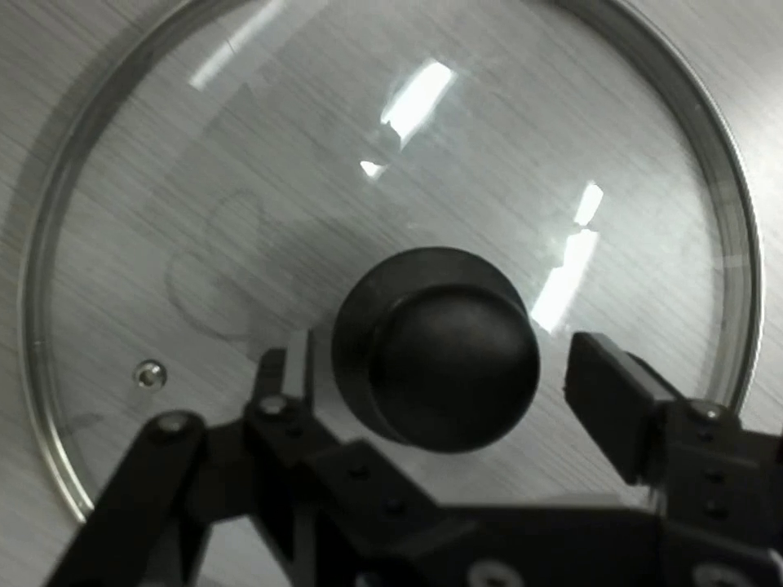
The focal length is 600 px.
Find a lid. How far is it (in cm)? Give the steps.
Pixel: (338, 133)
Endpoints: (26, 260), (755, 240)
Apparent size = sqrt((755 - 26)^2 + (260 - 240)^2) = 729 px
Actual size: about 25.8 cm
Depth = focal length * actual size / apparent size = 600 * 25.8 / 729 = 21.2 cm
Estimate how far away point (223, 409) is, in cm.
21.2
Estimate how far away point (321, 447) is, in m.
0.108
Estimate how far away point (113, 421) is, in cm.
20.9
